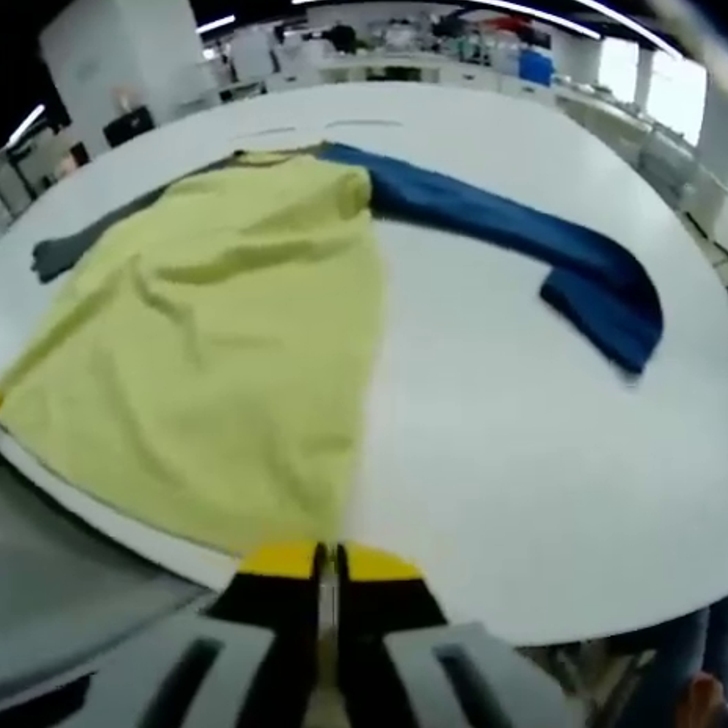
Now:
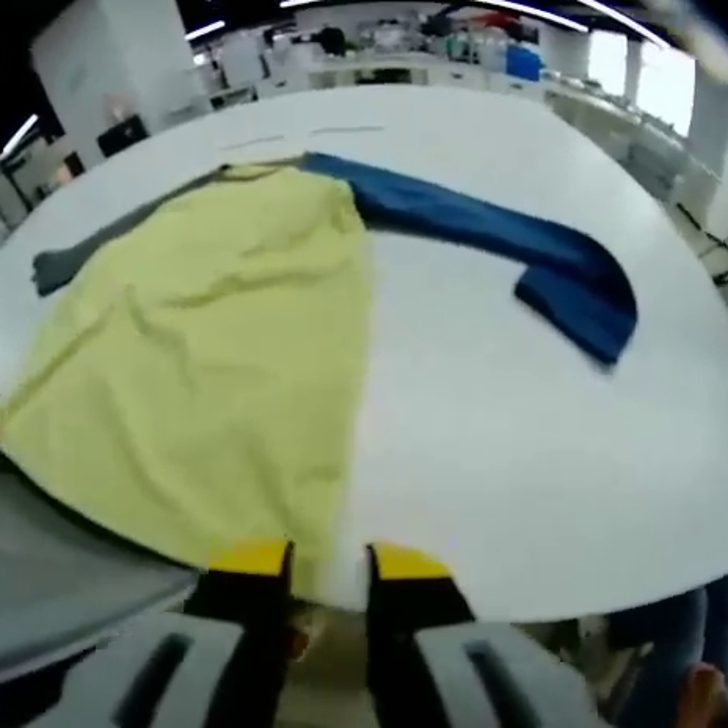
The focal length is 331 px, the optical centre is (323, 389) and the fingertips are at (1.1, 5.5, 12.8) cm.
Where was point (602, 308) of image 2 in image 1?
[628, 316]
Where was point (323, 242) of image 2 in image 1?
[338, 227]
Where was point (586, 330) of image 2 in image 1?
[612, 337]
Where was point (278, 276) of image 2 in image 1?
[290, 257]
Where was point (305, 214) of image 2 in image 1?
[320, 199]
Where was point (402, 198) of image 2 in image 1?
[424, 192]
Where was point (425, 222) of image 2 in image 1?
[450, 218]
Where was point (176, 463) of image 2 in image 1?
[180, 432]
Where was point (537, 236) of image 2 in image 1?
[564, 238]
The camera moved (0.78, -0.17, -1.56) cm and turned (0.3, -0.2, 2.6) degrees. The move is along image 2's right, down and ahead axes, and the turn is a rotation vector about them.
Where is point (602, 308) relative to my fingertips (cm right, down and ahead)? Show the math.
Same point in image 1: (628, 316)
Lens distortion: too large to triangulate
Depth ~ 16.1 cm
Right of the camera ~ 19.0 cm
Down from the camera ~ -5.5 cm
From the fingertips = (right, down, depth) - fingertips = (19.0, -5.5, 16.1) - (1.1, 5.5, 12.8) = (17.9, -11.0, 3.3) cm
Between the fingers? no
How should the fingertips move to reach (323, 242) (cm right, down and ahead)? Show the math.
Same point in image 1: (338, 227)
Lens distortion: small
With the camera's turn undone = (338, 227) rotated by (-0.3, 0.2, -2.6) degrees = (332, 229)
Parallax in y = 229 - 242 = -13 px
Pixels from centre = 229 - 389 = -160 px
Depth = (focal length * move down - pixels from centre * move ahead) / parallax = (331 * (-0.17) - (-160) * (-1.56)) / (-13) = (-56.27 - 249.6) / (-13) = -305.87 / (-13) = 23.5 cm
Right of the camera ~ 0.1 cm
Down from the camera ~ -11.3 cm
From the fingertips = (right, down, depth) - fingertips = (0.1, -11.3, 23.5) - (1.1, 5.5, 12.8) = (-1.0, -16.8, 10.7) cm
Between the fingers? no
